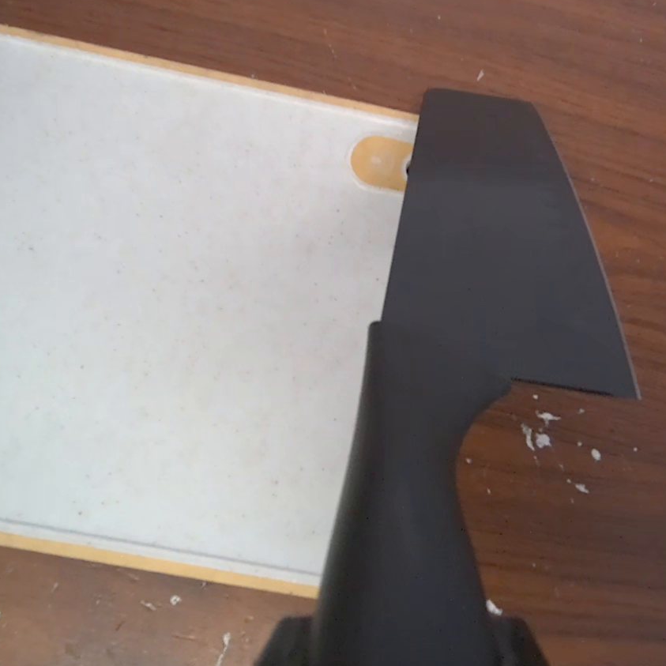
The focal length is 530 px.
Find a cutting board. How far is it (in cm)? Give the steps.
Position in the image: (67, 354)
Edge pixels: (19, 547), (124, 52)
Size in the image = sqrt((124 - 19)^2 + (547 - 52)^2) = 506 px
Real size ≈ 21.1 cm
Depth = focal length * real size / size in the image = 530 * 21.1 / 506 = 22.1 cm
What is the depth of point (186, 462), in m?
0.213
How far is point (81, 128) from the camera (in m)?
0.247
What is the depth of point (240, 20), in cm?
27.4
